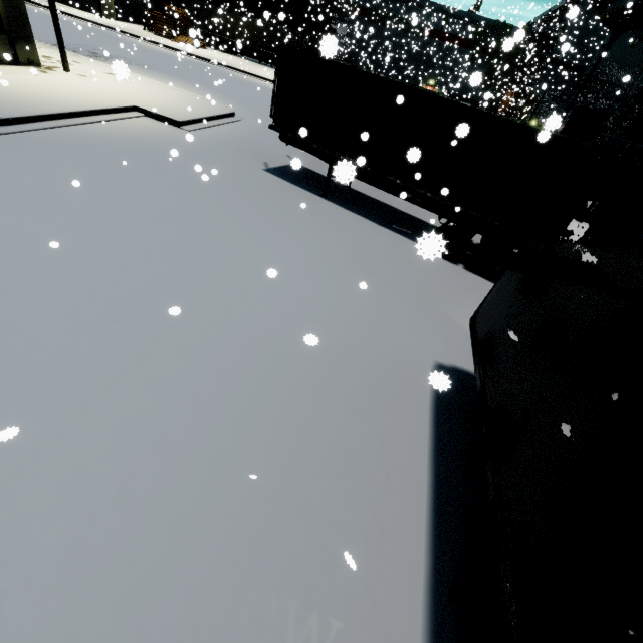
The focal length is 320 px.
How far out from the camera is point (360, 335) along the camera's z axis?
616 centimetres

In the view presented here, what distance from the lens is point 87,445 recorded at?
3.62 m

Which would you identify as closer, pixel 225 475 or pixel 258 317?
pixel 225 475

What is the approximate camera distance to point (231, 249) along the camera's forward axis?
7328mm

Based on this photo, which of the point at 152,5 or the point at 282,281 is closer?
the point at 282,281

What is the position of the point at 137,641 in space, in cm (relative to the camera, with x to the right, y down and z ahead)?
(-151, 263, 264)

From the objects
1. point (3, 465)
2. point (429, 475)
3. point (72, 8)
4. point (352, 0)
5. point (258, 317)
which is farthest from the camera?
point (352, 0)

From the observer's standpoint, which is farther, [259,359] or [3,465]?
[259,359]

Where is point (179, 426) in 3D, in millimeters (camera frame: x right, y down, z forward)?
(-1783, 1316, 4031)

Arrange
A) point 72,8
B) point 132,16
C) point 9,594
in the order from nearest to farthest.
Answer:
1. point 9,594
2. point 72,8
3. point 132,16

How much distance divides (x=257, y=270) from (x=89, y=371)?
362 cm

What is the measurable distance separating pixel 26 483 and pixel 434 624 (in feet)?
14.1

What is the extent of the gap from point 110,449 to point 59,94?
1467cm

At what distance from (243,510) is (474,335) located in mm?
3836

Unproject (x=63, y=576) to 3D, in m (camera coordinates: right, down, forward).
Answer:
(-2.26, 2.23, 2.82)

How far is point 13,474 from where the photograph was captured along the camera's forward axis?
327 cm

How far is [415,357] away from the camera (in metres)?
6.06

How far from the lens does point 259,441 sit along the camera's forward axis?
162 inches

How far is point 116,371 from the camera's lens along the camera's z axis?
173 inches

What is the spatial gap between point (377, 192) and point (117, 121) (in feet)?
33.4

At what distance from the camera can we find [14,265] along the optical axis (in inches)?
213

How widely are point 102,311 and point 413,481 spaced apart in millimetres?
5270

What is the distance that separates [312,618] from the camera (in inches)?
118
